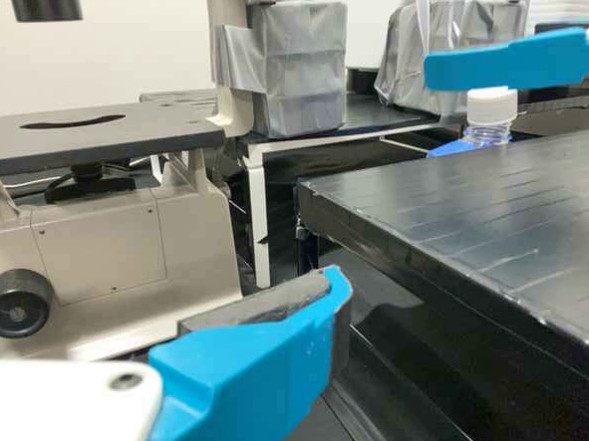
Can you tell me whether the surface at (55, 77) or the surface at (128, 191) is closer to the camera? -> surface at (128, 191)
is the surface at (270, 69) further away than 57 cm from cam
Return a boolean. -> False
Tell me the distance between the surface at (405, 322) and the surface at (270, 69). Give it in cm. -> 24.2
